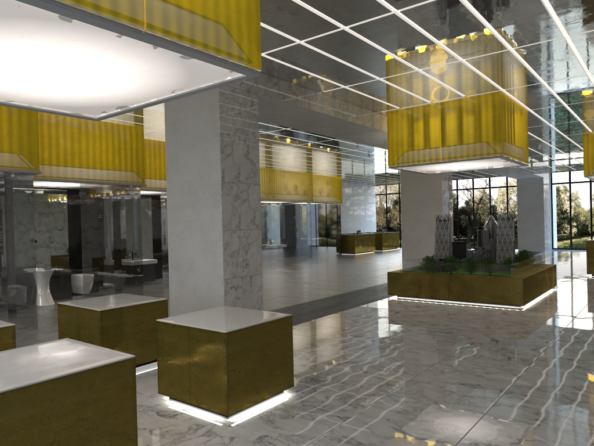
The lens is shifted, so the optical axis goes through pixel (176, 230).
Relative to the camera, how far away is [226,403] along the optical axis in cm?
617

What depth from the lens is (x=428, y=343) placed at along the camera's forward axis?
996cm

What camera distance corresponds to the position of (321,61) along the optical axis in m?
10.5

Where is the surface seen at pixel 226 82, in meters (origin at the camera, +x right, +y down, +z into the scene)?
(0.58, -1.71, 5.74)

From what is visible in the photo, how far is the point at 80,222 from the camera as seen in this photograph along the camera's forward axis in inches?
731

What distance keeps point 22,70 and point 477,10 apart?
7429mm

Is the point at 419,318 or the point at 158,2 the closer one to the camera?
the point at 158,2

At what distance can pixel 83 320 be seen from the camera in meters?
8.34

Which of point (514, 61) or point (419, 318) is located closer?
point (514, 61)

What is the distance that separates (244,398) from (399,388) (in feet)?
8.51

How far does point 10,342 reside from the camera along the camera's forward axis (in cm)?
692

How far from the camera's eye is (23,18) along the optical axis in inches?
155

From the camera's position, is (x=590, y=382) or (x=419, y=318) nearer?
(x=590, y=382)

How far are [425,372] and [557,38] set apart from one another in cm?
700

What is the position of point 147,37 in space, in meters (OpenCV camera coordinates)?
(-0.25, -1.68, 4.31)

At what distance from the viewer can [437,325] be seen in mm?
11633

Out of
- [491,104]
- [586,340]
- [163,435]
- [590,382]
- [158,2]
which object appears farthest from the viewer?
[491,104]

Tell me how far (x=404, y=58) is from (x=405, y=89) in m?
2.72

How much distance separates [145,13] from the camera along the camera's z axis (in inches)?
169

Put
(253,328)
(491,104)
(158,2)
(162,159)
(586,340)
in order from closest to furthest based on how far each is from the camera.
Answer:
(158,2) → (253,328) → (586,340) → (491,104) → (162,159)

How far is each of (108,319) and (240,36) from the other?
4.89 meters

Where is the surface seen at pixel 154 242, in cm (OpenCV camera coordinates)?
(-105, 56, 2336)

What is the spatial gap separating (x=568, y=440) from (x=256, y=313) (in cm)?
383
